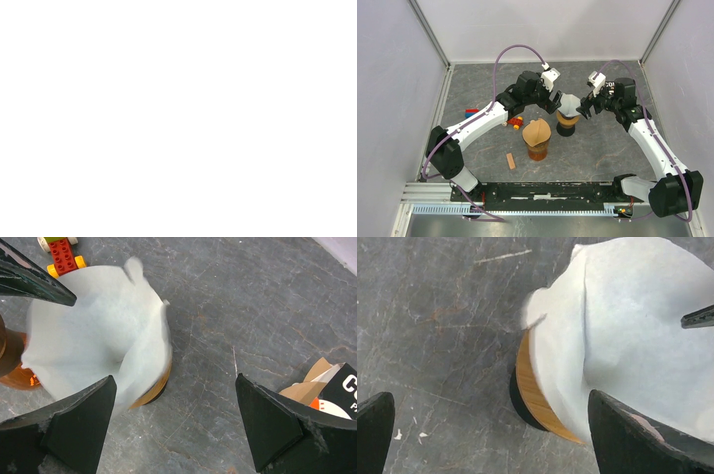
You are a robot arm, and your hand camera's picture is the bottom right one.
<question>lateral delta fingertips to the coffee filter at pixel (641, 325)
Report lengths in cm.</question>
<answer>7.7 centimeters to the right.</answer>
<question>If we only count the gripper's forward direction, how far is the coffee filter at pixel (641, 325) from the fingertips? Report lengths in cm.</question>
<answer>3.9 centimeters.</answer>
